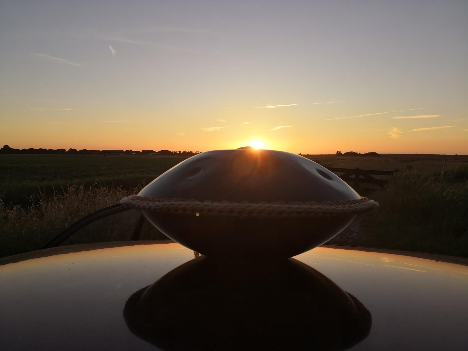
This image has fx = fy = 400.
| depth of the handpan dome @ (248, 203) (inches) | 32.0 |
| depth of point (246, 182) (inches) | 33.5 |
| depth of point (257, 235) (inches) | 33.6 |
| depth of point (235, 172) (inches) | 34.4 |
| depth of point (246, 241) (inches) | 34.3 |
